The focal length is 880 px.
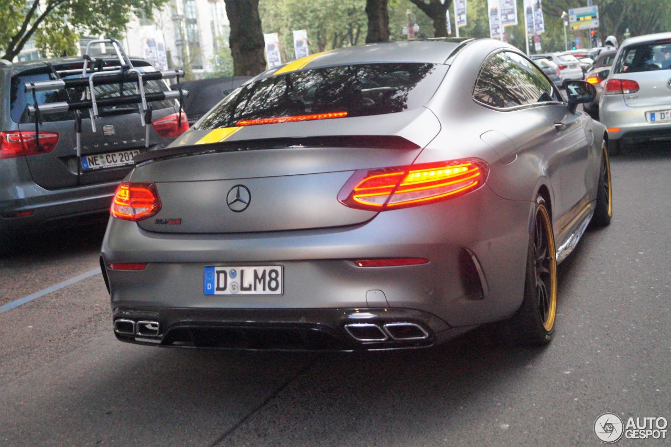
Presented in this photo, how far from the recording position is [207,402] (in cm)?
391

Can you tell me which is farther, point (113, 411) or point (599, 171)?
point (599, 171)

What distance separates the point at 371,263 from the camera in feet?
11.1

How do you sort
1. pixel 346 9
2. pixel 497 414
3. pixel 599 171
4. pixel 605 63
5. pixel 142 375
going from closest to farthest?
pixel 497 414
pixel 142 375
pixel 599 171
pixel 605 63
pixel 346 9

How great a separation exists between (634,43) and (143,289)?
31.7 ft

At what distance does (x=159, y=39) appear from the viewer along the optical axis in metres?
61.7

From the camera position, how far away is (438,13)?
35.7 meters

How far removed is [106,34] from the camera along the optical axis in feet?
84.3

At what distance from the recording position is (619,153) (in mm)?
12906

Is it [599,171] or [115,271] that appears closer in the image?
[115,271]

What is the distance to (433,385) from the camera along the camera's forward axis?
3895 millimetres

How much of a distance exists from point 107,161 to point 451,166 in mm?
4956

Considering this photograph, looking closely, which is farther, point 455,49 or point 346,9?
point 346,9

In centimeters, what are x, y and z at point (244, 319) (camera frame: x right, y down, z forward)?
(-36, 38, 352)

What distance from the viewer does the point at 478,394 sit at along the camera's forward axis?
3.75m

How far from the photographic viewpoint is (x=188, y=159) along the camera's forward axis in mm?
3768

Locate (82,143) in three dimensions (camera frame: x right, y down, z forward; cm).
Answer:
(-218, -69, 761)

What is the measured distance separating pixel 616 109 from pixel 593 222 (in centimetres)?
487

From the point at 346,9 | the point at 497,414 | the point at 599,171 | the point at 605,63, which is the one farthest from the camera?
the point at 346,9

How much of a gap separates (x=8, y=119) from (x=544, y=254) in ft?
16.0

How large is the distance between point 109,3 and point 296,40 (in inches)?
1457

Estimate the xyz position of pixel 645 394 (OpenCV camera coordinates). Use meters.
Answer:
(1.26, 0.70, 3.61)

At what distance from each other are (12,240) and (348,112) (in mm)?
6103
